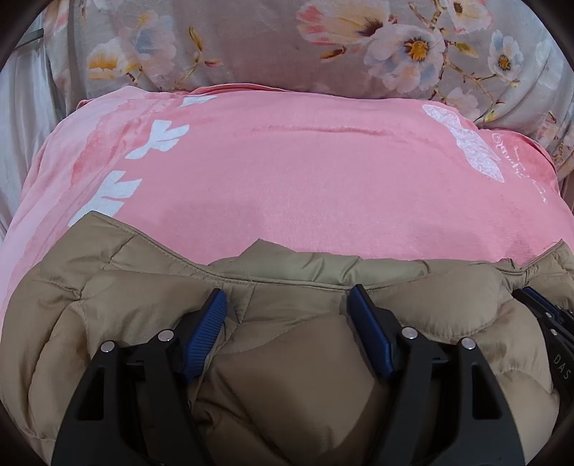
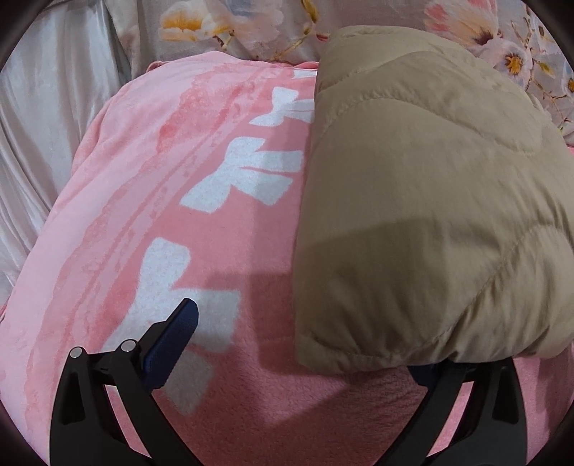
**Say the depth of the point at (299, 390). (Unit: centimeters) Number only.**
10.4

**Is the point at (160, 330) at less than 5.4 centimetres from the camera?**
no

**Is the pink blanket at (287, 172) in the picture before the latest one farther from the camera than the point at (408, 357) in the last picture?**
yes

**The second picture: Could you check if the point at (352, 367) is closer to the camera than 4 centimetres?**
no

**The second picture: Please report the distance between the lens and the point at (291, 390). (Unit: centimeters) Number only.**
10.5

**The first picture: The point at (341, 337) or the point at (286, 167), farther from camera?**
point at (286, 167)

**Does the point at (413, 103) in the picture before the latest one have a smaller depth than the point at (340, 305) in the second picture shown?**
no

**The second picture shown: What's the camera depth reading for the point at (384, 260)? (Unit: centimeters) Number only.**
6.7

